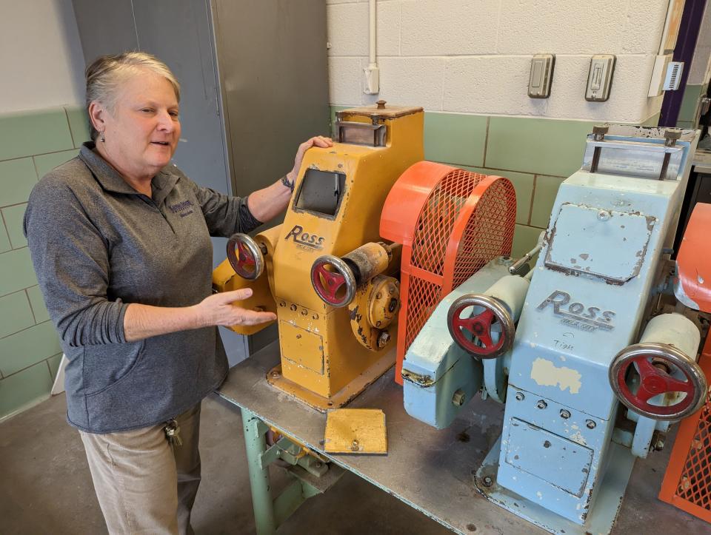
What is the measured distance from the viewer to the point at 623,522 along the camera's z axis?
99 cm

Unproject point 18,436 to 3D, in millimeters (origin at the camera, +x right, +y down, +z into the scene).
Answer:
(-1680, 843, 2393)

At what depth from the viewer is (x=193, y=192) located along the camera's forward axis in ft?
4.74

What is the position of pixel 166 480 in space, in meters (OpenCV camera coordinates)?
(-0.53, 0.60, 1.34)

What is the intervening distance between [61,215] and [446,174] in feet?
2.93

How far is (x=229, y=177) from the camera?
1907mm

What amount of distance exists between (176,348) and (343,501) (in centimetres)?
119

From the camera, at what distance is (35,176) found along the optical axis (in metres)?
2.32

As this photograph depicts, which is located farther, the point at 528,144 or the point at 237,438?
the point at 237,438

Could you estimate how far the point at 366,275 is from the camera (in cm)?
113

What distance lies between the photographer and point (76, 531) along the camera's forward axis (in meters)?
1.91

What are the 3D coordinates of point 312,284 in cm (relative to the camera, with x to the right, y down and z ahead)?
(-10, 4, 113)

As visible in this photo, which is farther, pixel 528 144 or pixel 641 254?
pixel 528 144

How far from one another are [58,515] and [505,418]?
1970 mm

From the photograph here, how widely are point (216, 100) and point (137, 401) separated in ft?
3.72

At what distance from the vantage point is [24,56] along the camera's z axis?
2207 mm

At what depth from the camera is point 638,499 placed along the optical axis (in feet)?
3.42

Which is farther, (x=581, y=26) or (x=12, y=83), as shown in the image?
(x=12, y=83)

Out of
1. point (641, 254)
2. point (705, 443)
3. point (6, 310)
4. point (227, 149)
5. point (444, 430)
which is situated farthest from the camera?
point (6, 310)

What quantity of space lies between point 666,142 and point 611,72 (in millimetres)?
755

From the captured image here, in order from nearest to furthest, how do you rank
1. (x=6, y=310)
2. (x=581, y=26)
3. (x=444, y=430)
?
(x=444, y=430) → (x=581, y=26) → (x=6, y=310)

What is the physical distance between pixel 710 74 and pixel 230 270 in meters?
3.83

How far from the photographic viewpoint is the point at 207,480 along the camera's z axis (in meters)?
2.16
